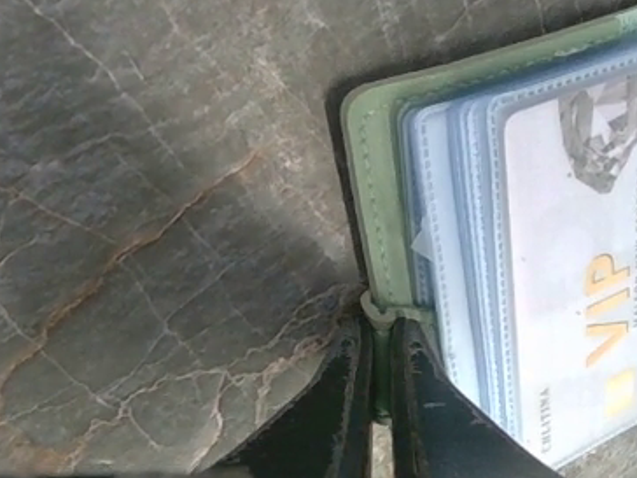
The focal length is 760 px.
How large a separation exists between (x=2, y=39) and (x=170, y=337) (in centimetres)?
5.6

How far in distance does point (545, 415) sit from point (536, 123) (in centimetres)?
6.7

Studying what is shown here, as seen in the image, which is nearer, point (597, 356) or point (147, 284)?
point (147, 284)

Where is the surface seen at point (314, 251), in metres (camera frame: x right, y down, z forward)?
(0.000, 0.002, 0.141)

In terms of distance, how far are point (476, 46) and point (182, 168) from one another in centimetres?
5.8

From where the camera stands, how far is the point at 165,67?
11.9 cm

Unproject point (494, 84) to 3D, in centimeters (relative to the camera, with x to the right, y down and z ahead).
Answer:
(3.2, -2.8, 13.4)

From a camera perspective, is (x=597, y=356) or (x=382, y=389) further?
(x=597, y=356)

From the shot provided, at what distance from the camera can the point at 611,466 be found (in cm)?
20.2

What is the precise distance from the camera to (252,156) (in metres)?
0.130

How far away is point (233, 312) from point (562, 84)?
0.072 meters

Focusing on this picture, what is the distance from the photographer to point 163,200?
127 millimetres

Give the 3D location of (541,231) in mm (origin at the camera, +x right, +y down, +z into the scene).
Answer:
(43, -1, 141)

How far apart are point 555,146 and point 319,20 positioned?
4.8cm

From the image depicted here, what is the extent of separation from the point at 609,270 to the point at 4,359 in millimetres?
114

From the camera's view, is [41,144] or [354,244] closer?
[41,144]

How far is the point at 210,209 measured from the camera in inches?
5.16

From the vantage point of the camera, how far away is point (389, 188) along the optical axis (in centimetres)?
13.8

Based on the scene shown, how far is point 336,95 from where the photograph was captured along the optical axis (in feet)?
0.431

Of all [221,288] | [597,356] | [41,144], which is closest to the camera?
[41,144]

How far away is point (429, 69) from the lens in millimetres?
135

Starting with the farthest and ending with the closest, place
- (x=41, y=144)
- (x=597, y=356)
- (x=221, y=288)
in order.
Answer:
(x=597, y=356), (x=221, y=288), (x=41, y=144)

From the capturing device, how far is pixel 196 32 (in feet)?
0.390
